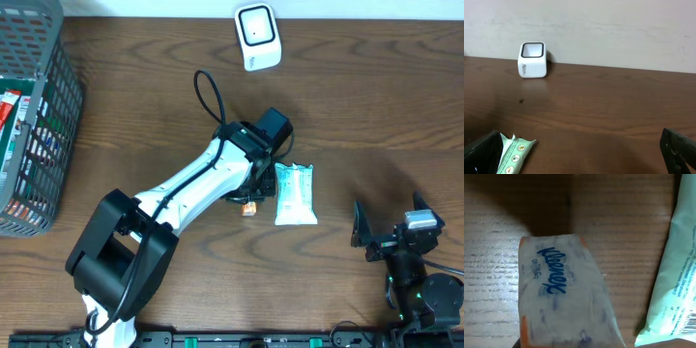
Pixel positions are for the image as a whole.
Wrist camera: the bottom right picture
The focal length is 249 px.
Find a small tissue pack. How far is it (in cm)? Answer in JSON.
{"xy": [566, 295], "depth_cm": 6.8}
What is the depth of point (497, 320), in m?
0.15
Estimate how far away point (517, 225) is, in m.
0.12
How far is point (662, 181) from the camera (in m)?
0.12
